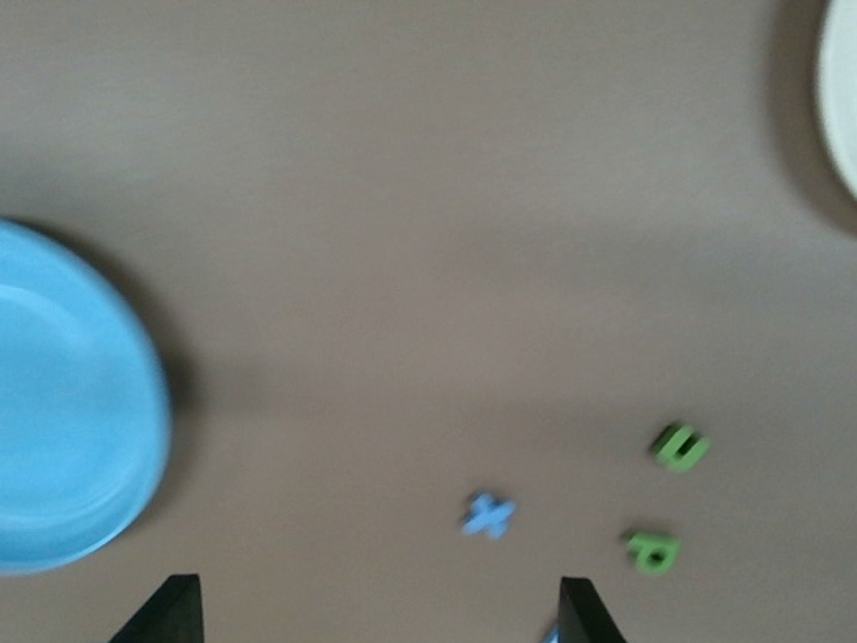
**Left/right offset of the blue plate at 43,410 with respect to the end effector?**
20.0 cm to the left.

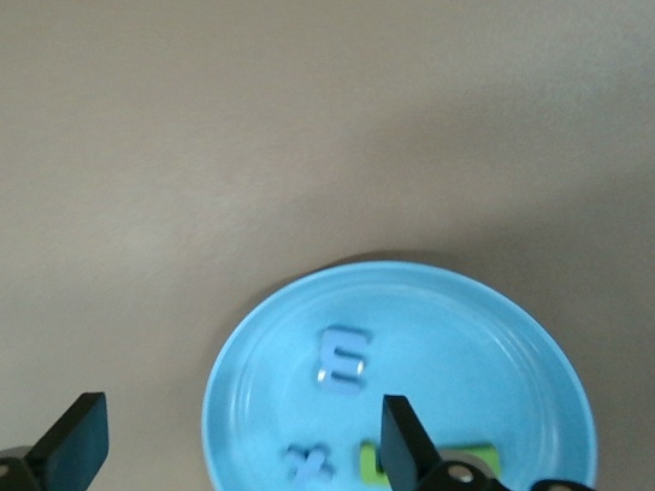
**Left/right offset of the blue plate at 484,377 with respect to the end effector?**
12.3 cm to the right.

